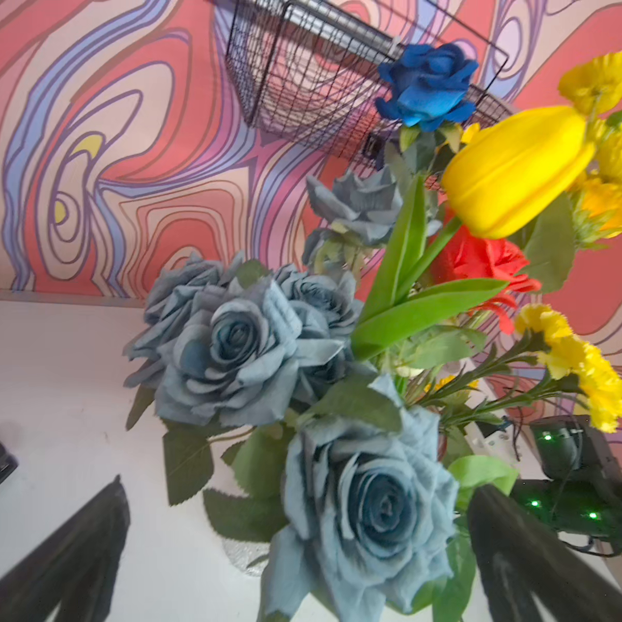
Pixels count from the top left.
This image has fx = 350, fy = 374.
Along the gripper's own axes, the red rose is offset from the fingertips by four inches right, one inch up and six inches forward.
The three-part move needed to put the fingertips on the yellow tulip seen at [527, 156] is three inches right, three inches up and two inches forward.
